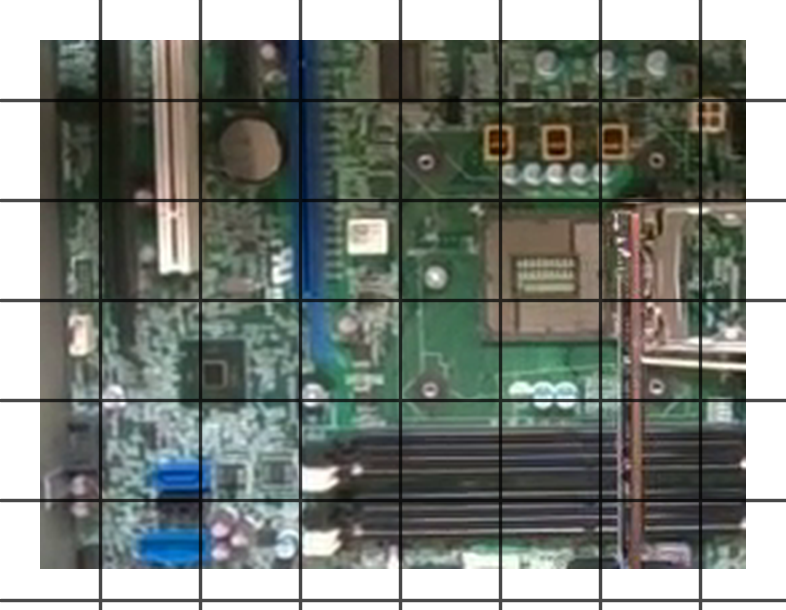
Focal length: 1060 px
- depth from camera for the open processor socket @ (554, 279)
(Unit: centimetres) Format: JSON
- {"estimate_cm": 34.3}
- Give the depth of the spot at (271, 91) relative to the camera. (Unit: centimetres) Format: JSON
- {"estimate_cm": 34.8}
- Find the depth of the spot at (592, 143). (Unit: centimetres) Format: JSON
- {"estimate_cm": 33.6}
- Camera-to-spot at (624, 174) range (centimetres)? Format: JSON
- {"estimate_cm": 33.6}
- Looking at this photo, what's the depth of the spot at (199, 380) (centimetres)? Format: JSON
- {"estimate_cm": 36.3}
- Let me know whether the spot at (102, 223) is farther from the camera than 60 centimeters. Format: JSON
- {"estimate": false}
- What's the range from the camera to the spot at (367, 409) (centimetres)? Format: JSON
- {"estimate_cm": 35.7}
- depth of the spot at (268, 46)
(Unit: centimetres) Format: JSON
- {"estimate_cm": 33.9}
